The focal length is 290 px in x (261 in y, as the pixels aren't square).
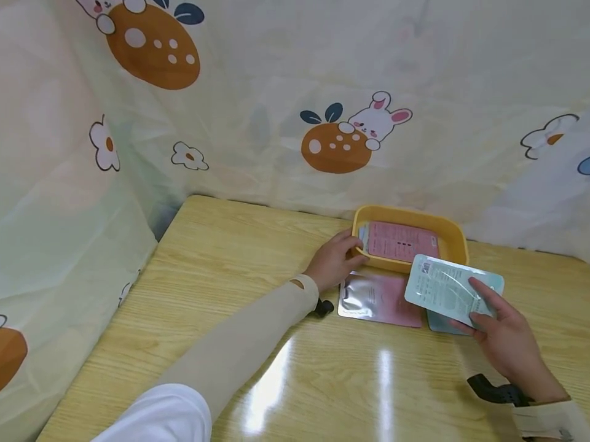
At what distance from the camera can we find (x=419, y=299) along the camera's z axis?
20.04 inches

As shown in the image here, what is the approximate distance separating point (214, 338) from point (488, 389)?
41.4 centimetres

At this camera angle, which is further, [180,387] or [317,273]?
[317,273]

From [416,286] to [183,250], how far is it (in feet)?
1.604

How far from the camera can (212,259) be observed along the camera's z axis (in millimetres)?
631

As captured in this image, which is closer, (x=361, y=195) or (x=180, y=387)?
(x=180, y=387)

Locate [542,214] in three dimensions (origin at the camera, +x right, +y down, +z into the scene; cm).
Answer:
(51.4, -1.4, 59.8)

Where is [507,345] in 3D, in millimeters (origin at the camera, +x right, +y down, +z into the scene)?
(304, 198, 412)

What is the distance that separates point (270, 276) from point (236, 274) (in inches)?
2.82

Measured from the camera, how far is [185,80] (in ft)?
1.535

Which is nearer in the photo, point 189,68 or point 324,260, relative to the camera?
point 189,68

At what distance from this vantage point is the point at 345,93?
1.466ft

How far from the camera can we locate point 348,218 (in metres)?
0.736

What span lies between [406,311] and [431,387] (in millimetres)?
144

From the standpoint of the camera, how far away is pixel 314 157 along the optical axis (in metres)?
0.574

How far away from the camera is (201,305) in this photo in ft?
1.865

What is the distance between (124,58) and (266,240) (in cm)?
44.7

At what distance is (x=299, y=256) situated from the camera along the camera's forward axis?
0.650 m

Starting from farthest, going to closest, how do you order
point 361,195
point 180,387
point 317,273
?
point 361,195 → point 317,273 → point 180,387

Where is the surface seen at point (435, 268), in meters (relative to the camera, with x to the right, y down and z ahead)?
(0.265, 0.101, 0.544)

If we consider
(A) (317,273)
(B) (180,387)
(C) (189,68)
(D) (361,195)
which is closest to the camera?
(B) (180,387)

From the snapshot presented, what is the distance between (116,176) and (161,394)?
336mm

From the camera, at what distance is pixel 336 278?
54.8cm
